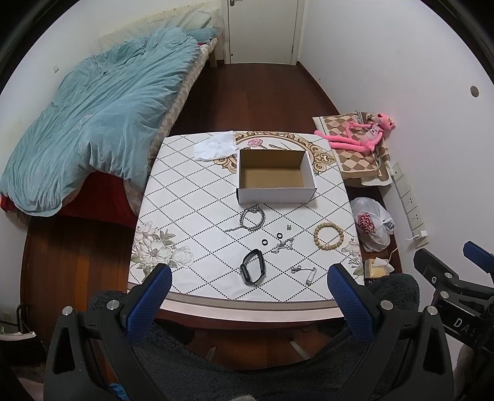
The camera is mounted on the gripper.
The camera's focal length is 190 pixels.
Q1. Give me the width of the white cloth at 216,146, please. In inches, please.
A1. Around 5.2 inches

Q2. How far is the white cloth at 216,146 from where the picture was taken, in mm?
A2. Around 535 millimetres

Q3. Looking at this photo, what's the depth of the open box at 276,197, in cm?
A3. Around 43.3 centimetres

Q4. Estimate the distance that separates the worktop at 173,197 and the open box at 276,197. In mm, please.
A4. Around 261 millimetres

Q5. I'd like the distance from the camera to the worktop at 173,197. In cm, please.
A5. Around 46.4 centimetres

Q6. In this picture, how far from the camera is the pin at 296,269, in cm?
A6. Around 38.4 centimetres

